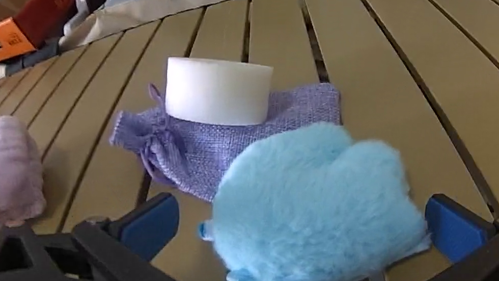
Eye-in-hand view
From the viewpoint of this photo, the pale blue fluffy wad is 13.0 cm away.
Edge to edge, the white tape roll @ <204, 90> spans 3.4 cm.
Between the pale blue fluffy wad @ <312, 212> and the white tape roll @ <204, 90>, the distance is 9.4 cm.
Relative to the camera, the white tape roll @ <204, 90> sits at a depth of 19.2 cm.
